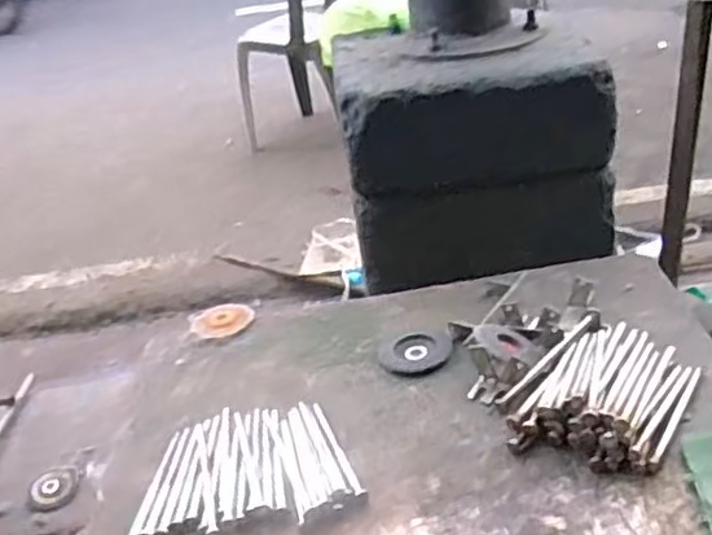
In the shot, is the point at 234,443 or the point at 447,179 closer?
the point at 234,443

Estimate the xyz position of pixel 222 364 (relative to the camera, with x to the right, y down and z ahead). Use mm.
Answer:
(-180, 134, 1094)

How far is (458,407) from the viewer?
3.059 ft

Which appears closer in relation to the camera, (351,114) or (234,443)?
(234,443)

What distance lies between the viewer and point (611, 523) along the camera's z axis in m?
0.746

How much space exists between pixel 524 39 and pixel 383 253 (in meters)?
0.381

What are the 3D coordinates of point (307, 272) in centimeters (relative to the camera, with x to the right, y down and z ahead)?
(-13.5, 1.9, 231.8)

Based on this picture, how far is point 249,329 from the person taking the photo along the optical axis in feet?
3.785

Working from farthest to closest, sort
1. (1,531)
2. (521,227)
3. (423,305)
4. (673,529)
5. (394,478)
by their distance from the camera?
(1,531) > (521,227) > (423,305) > (394,478) > (673,529)

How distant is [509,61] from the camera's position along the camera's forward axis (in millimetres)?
1174

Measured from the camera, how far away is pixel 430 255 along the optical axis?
1.262 meters

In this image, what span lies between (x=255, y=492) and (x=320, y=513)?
76mm

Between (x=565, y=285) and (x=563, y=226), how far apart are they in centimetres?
18.0

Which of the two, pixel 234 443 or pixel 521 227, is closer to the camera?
pixel 234 443

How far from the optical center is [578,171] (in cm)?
121.7

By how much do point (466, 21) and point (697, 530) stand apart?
2.631ft

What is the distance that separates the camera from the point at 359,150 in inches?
46.52

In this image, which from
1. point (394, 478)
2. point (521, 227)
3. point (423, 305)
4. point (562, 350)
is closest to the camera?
point (394, 478)

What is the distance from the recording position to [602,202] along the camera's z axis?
123.6 cm

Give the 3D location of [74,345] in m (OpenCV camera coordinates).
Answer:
(-0.792, 0.226, 2.320)

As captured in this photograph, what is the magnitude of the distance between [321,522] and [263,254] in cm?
170.1

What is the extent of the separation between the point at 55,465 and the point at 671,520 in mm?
1250

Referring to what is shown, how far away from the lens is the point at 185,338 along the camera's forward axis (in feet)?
3.820
